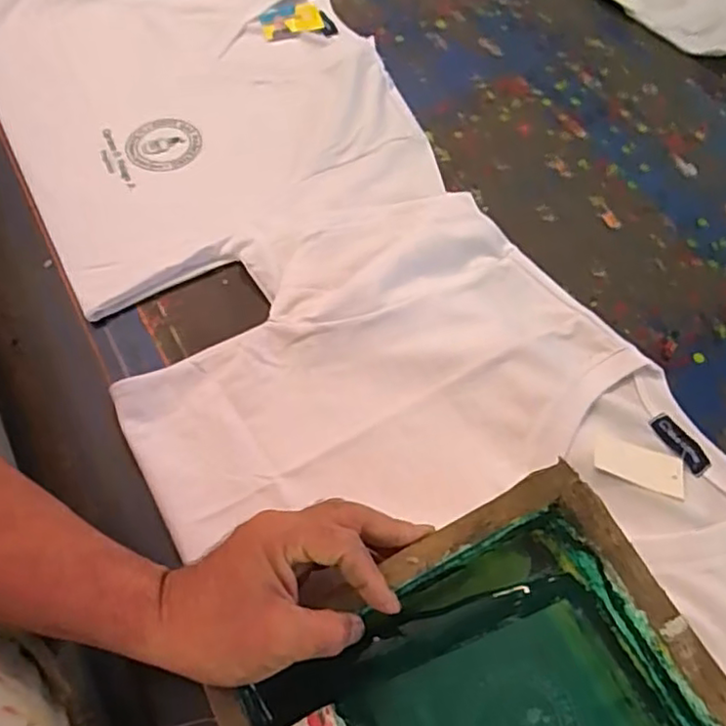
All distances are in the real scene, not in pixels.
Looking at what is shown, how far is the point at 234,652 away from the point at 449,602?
0.490 ft

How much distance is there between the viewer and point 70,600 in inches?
13.50

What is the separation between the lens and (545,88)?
2.348 feet

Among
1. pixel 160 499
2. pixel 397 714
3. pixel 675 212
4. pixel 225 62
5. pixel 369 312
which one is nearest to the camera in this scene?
pixel 397 714

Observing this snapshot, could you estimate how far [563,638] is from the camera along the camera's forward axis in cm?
39.9

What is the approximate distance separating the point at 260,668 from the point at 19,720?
0.13 m

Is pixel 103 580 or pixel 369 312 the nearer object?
pixel 103 580

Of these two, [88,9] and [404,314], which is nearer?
[404,314]

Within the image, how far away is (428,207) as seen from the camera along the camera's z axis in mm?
606

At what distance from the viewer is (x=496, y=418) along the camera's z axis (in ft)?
1.62

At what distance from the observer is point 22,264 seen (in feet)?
1.97

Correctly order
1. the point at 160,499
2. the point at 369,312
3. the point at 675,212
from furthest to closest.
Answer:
the point at 675,212, the point at 369,312, the point at 160,499

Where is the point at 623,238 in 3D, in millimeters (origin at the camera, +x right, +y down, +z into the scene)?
(247, -115, 607)

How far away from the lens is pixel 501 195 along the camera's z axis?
2.067ft

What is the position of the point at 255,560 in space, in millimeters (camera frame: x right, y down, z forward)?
(-60, 112, 355)

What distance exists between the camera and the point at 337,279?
0.56m

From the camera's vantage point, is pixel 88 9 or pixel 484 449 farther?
pixel 88 9

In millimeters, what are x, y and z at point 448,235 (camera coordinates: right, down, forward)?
(78, -113, 583)

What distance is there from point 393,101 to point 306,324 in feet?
0.99

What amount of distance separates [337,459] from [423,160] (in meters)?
0.33

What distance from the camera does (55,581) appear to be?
1.126 feet

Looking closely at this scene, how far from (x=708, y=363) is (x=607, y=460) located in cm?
14.7

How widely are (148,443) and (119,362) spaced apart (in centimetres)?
8.7
